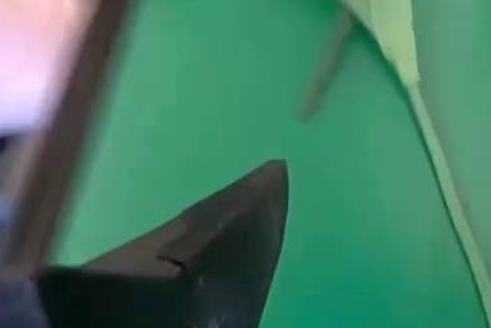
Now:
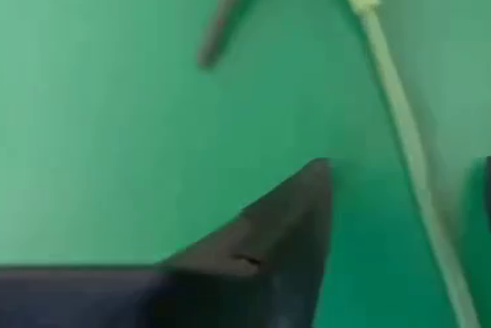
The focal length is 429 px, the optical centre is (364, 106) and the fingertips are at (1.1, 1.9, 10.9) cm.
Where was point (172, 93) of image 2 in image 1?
[283, 141]
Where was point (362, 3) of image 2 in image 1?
[408, 80]
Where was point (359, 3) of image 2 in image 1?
[409, 83]
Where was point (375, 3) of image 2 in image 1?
[417, 80]
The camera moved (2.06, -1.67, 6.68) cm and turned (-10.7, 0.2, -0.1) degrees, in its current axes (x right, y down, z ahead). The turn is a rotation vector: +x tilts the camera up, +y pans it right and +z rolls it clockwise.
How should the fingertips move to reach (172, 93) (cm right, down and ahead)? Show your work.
Match in image 1: (283, 141)
Lens distortion: small
Corrected for the turn = (283, 141) rotated by (10.7, -0.2, 0.1) degrees = (281, 60)
Shift in x = 281 - 172 = 109 px
Pixels from centre = 281 - 364 = -83 px
Depth = (focal length * move right - pixels from centre * move ahead) / shift = (429 * 2.06 - (-83) * 6.68) / 109 = (883.74 - (-554.44)) / 109 = 1438.18 / 109 = 13.2 cm
Right of the camera = (x - centre x) * depth / focal length = (172 - 364) * 13.2 / 429 = -5.9 cm
Down from the camera = (y - centre y) * depth / focal length = (93 - 106) * 13.2 / 429 = -0.4 cm
Offset = (right, down, depth) - fingertips = (-5.9, -0.4, 13.2) - (1.1, 1.9, 10.9) = (-7.0, -2.3, 2.3) cm
Is that point where the fingertips would close? no
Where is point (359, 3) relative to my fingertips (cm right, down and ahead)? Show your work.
Match in image 1: (409, 83)
Lens distortion: small
Corrected for the turn = (409, 83) rotated by (10.7, -0.2, 0.1) degrees = (409, 1)
Shift in x = 409 - 359 = 50 px
Pixels from centre = 409 - 364 = 45 px
Depth = (focal length * move right - pixels from centre * move ahead) / shift = (429 * 2.06 - 45 * 6.68) / 50 = (883.74 - 300.6) / 50 = 583.14 / 50 = 11.7 cm
Right of the camera = (x - centre x) * depth / focal length = (359 - 364) * 11.7 / 429 = -0.1 cm
Down from the camera = (y - centre y) * depth / focal length = (3 - 106) * 11.7 / 429 = -2.8 cm
Offset = (right, down, depth) - fingertips = (-0.1, -2.8, 11.7) - (1.1, 1.9, 10.9) = (-1.2, -4.7, 0.8) cm
Is that point where the fingertips would close? no
